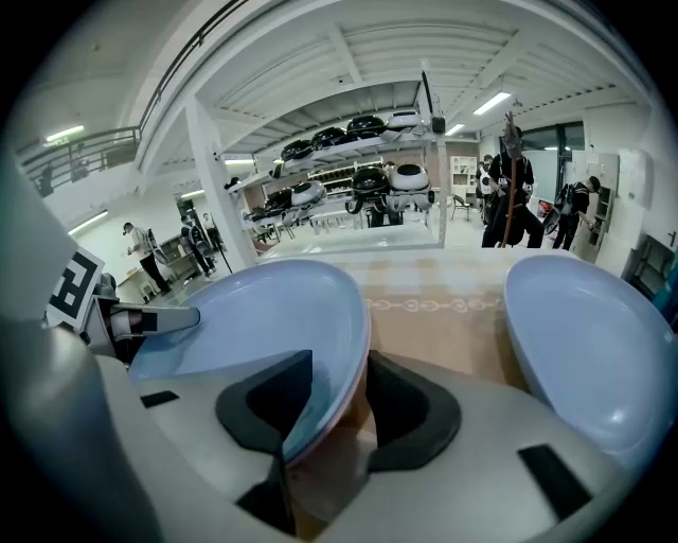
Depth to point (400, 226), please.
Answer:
1.647 metres
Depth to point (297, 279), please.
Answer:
0.170 metres
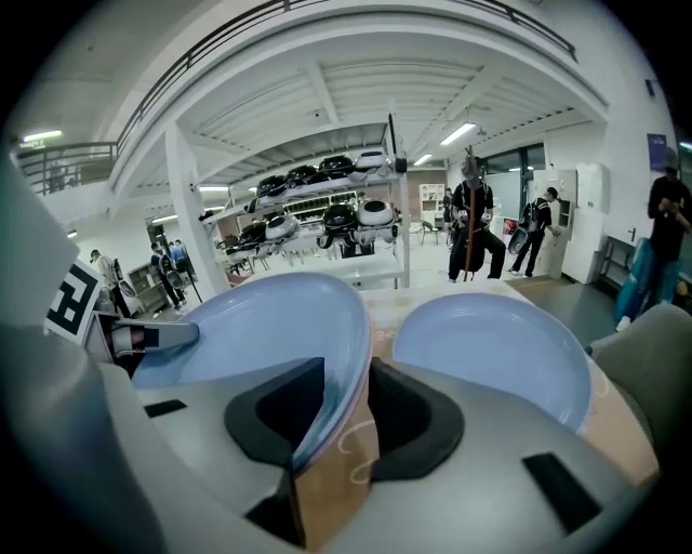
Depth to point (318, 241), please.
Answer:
1.255 metres
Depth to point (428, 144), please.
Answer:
3.074 metres
